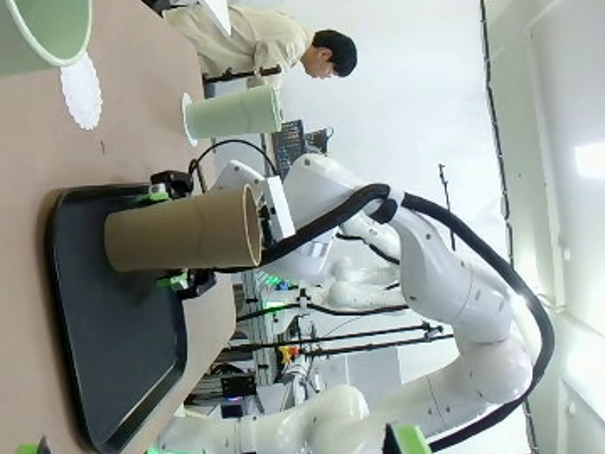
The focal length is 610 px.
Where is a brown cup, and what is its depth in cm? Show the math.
Position in the image: (209, 228)
Opposite edges: (176, 200), (187, 267)
Size in the image = √((187 - 176)² + (267 - 200)²) = 68 px
Real size ≈ 6.9 cm
Distance = focal length · real size / size in the image = 610 · 6.9 / 68 = 61.9 cm
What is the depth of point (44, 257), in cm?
52.1
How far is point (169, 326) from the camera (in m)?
0.83
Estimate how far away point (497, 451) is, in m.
3.34
